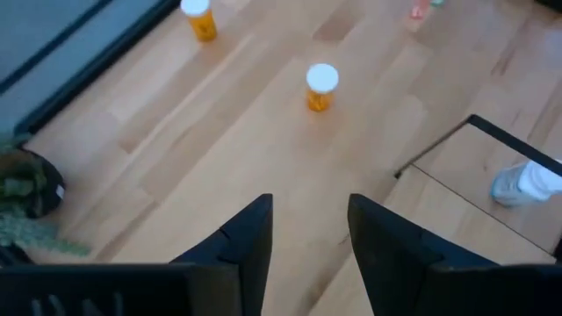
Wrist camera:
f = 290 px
Operator: From the camera's viewpoint, on which side of the white cap at [322, 78] is the small white-capped bottle at [525, 183] located: right or left?
Robot: right
Operator: Suppose the camera were aimed squarely at the white cap at [322, 78]. Which way, right or left, should it pan to center the small white-capped bottle at [525, 183]?
Robot: right
